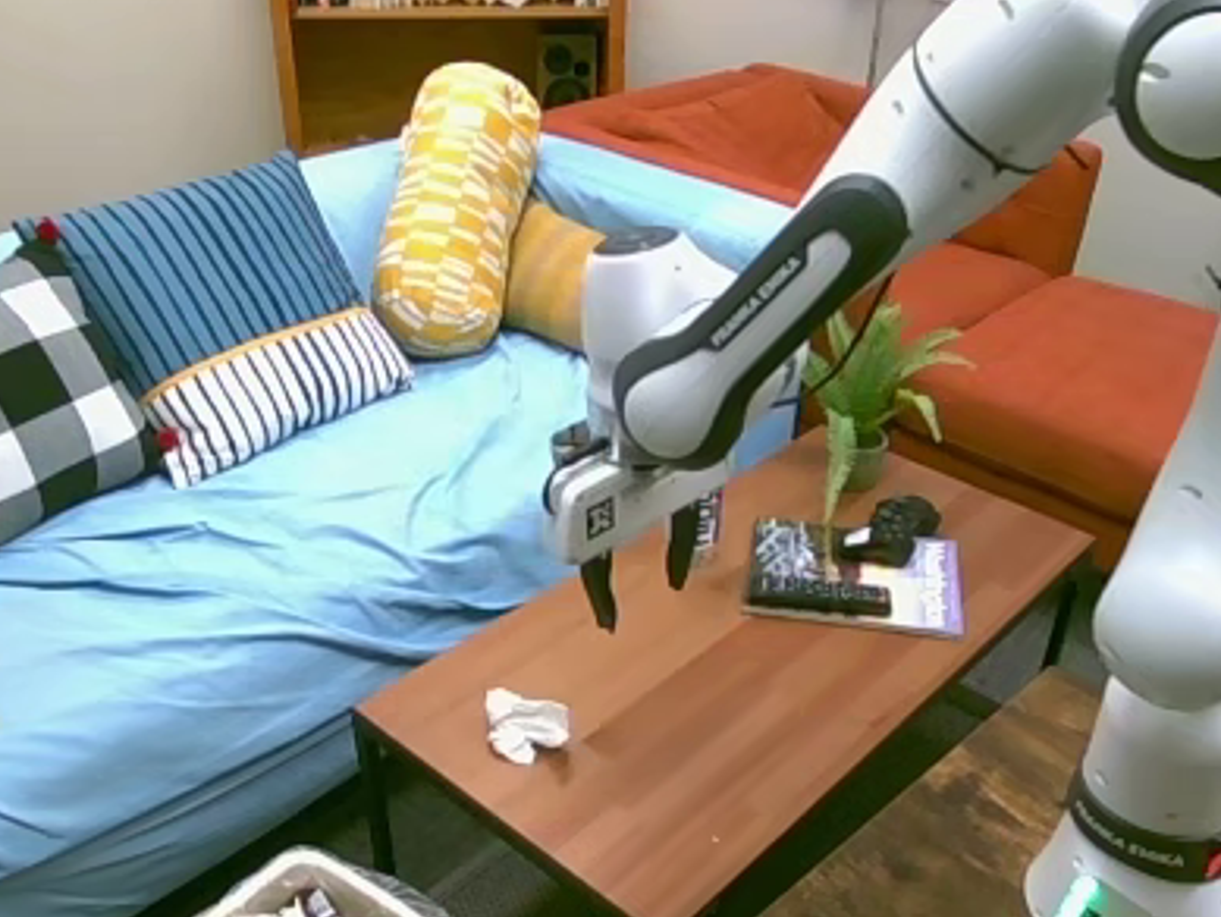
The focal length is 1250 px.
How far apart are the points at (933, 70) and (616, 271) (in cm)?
28.2
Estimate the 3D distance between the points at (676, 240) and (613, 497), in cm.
21.5
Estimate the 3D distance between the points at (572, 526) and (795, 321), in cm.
28.5
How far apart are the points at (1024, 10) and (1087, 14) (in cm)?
3.3
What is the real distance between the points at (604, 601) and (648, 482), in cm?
11.5
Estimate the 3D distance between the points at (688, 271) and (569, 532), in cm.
22.7
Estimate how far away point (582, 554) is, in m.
1.030
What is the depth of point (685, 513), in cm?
111.8
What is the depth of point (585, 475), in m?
1.010
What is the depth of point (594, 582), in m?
1.087
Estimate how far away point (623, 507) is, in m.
1.042
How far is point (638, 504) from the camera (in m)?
1.055
